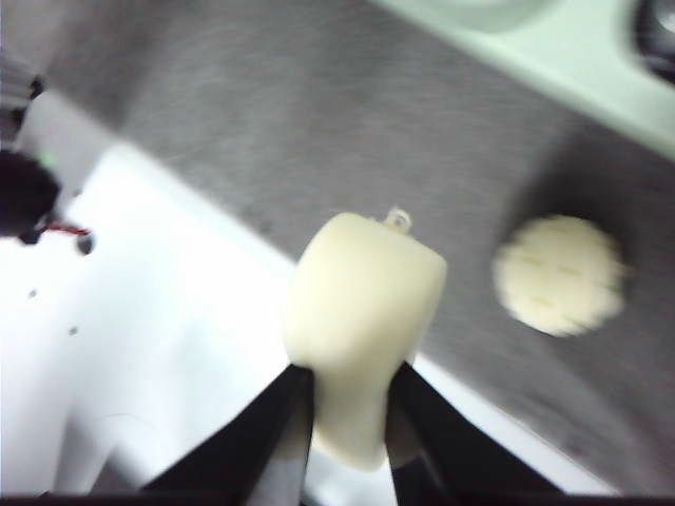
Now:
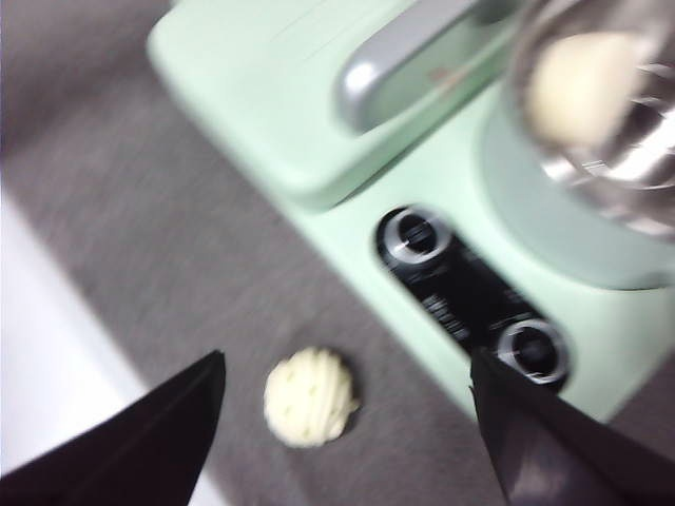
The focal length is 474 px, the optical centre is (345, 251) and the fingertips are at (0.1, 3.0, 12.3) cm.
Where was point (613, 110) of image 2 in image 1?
out of view
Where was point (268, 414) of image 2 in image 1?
[511, 305]
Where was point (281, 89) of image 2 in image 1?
out of view
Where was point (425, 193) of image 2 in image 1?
out of view
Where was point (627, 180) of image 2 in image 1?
out of view
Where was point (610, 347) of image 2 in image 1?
out of view
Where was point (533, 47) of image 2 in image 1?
out of view
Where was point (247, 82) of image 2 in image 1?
out of view
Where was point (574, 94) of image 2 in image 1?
out of view
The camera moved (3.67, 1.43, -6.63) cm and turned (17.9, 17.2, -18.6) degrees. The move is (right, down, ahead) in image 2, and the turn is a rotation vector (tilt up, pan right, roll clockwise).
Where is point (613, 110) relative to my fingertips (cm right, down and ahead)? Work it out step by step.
Same point in image 1: out of view, so can't triangulate
Estimated depth ≈ 23.9 cm
Right of the camera = (x - centre x) × depth / focal length = (613 - 345) × 23.9 / 474 = 13.5 cm
Down from the camera = (y - centre y) × depth / focal length = (110 - 251) × 23.9 / 474 = -7.1 cm
From the fingertips = (right, down, depth) - fingertips = (13.5, -7.1, 23.9) - (0.1, 3.0, 12.3) = (13.4, -10.1, 11.6) cm
Would the fingertips close on that exact spot? no
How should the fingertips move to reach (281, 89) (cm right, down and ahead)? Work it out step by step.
Same point in image 1: out of view, so can't triangulate
Estimated depth ≈ 27.8 cm
Right of the camera = (x - centre x) × depth / focal length = (281 - 345) × 27.8 / 474 = -3.8 cm
Down from the camera = (y - centre y) × depth / focal length = (89 - 251) × 27.8 / 474 = -9.5 cm
From the fingertips = (right, down, depth) - fingertips = (-3.8, -9.5, 27.8) - (0.1, 3.0, 12.3) = (-3.9, -12.5, 15.5) cm
Would the fingertips close on that exact spot? no
